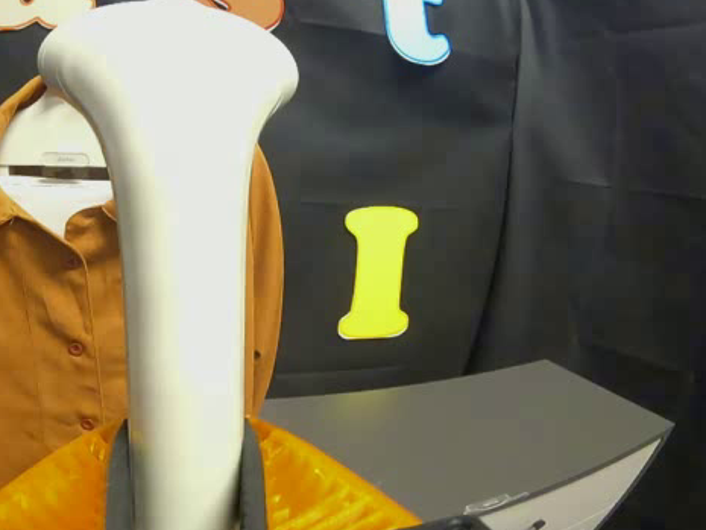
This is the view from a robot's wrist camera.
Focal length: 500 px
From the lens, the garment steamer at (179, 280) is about 113mm away.
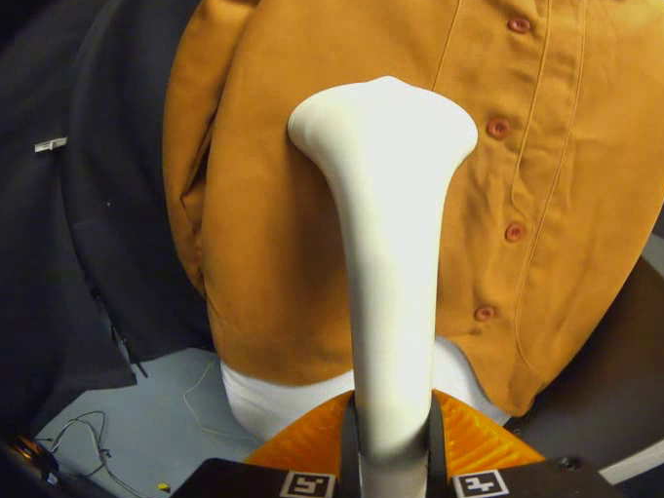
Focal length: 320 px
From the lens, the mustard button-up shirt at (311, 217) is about 210mm away.
